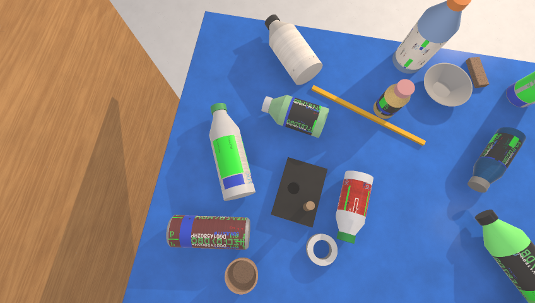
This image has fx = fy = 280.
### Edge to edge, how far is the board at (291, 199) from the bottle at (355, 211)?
Roughly 3.2 centimetres

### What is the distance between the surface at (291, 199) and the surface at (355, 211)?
Roughly 11.1 centimetres

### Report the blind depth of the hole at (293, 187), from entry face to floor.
Roughly 1.3 centimetres

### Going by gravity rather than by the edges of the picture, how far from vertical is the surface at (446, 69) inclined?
Roughly 52 deg

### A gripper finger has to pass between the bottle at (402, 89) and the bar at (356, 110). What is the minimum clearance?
Roughly 0.5 centimetres

